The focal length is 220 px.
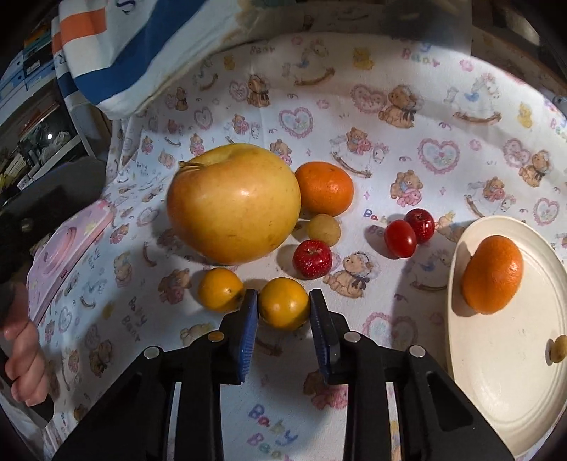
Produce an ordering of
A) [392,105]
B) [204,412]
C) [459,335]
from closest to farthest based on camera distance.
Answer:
[204,412] → [459,335] → [392,105]

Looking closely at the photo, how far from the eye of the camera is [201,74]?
183 mm

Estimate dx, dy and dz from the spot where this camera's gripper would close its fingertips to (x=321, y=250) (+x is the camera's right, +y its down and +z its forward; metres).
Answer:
(0.023, -0.030, 0.004)

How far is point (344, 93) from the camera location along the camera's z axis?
0.453 ft

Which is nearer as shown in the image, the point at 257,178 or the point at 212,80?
the point at 257,178

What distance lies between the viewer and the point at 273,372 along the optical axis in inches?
4.15

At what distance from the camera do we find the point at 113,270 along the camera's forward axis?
170mm

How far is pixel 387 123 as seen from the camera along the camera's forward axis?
138 millimetres

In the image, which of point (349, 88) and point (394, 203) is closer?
point (349, 88)

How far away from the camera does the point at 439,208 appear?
0.501 ft

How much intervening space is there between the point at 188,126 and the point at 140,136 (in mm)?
159

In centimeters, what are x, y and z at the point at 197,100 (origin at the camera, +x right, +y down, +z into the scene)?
(-10.6, -17.1, 21.4)

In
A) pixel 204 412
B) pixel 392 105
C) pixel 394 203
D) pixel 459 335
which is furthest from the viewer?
pixel 394 203

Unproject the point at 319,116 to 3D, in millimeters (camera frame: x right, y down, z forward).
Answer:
(32, -107, 166)

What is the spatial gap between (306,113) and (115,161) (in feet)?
1.357

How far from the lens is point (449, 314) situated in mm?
82

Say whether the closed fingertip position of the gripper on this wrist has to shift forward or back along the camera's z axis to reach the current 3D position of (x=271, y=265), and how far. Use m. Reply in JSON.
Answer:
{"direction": "forward", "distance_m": 0.024}

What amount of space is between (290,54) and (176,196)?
14.4 cm

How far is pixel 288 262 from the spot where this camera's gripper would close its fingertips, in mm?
31

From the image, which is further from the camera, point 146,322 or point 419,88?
point 146,322

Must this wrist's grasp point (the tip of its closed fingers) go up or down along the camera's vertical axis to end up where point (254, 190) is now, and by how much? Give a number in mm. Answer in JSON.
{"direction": "up", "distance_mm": 61}

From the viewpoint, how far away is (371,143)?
0.521ft

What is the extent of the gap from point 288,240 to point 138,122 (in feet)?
1.220

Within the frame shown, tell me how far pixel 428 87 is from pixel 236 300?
0.626ft

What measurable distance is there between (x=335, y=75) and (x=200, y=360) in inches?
7.53

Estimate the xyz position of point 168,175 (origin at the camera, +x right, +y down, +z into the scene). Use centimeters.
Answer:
(-17.1, -9.4, 28.1)

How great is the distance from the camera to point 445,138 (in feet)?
0.383
